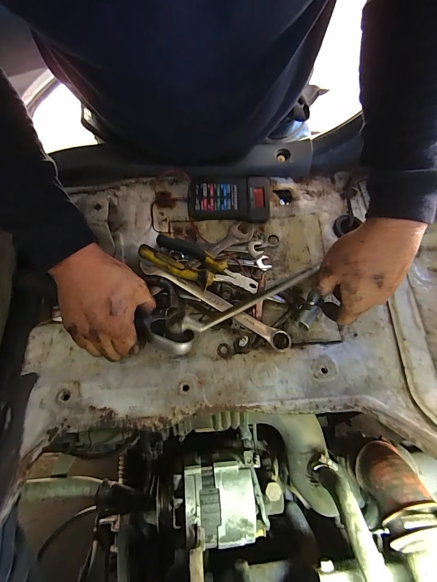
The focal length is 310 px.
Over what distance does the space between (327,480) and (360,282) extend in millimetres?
281

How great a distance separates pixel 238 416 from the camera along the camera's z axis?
0.473 m

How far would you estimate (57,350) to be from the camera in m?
0.385

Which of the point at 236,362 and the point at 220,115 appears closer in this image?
the point at 220,115

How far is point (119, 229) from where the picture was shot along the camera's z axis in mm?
432

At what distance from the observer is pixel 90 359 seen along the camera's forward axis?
15.09 inches

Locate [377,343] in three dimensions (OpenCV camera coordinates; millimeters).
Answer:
(212, 70, 408)

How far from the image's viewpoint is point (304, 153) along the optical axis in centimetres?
46.7

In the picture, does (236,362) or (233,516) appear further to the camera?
(233,516)

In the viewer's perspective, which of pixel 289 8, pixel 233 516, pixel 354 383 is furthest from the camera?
pixel 233 516

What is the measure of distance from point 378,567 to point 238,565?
22.1cm

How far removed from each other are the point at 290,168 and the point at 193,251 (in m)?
0.205

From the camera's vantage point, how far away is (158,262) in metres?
0.396

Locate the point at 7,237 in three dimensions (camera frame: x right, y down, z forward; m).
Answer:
(-0.261, -0.066, 0.379)

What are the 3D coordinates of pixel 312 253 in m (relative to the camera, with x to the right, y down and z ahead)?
(0.141, -0.056, 0.459)

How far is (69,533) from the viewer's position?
26.29 inches

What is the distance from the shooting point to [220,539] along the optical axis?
1.519 feet

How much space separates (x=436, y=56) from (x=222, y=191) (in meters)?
0.272

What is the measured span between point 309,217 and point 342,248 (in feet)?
0.561

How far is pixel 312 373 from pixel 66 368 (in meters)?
0.303

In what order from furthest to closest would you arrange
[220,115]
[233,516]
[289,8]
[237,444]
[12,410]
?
[237,444] > [233,516] > [12,410] > [220,115] > [289,8]

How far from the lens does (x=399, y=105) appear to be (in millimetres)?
287

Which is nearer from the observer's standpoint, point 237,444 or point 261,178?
point 261,178
